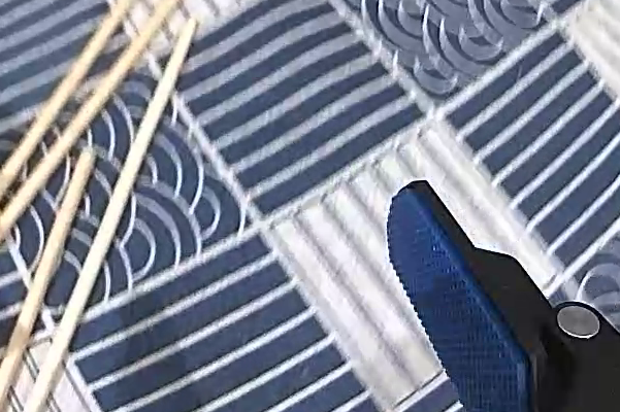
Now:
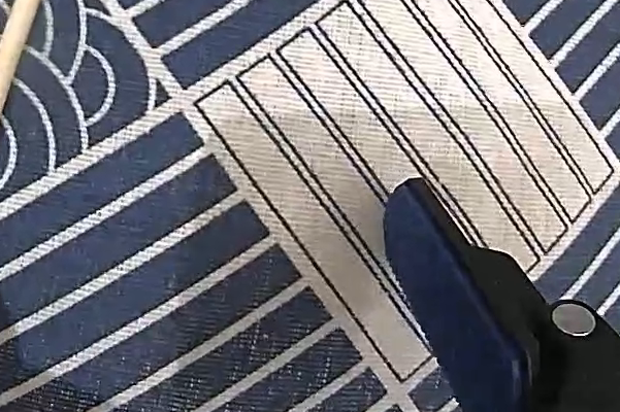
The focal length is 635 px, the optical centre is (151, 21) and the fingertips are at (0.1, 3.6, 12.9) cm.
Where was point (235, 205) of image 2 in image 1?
[292, 287]
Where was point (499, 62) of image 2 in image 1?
[476, 203]
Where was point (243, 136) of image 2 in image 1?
[301, 248]
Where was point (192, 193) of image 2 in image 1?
[265, 281]
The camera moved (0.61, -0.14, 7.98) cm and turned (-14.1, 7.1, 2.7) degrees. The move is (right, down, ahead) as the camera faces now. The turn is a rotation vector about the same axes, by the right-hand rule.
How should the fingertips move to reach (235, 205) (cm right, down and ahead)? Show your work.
In image 1: (292, 287)
Lens distortion: too large to triangulate
Depth ≈ 11.8 cm
Right of the camera = (x - centre x) × depth / focal length = (235 - 151) × 11.8 / 635 = 1.6 cm
Down from the camera = (y - centre y) × depth / focal length = (205 - 21) × 11.8 / 635 = 3.4 cm
From the fingertips = (right, down, depth) - fingertips = (1.6, 3.4, 11.8) - (0.1, 3.6, 12.9) = (1.5, -0.2, -1.1) cm
Would closing now pinch that exact spot? yes
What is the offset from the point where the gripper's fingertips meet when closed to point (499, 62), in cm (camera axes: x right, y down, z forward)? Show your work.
In image 1: (476, 203)
Lens distortion: too large to triangulate
Depth ≈ 12.8 cm
Right of the camera ≈ 7.9 cm
Down from the camera ≈ 0.9 cm
From the fingertips = (right, down, depth) - fingertips = (7.9, 0.9, 12.8) - (0.1, 3.6, 12.9) = (7.8, -2.7, -0.1) cm
Would closing now pinch that exact spot? no
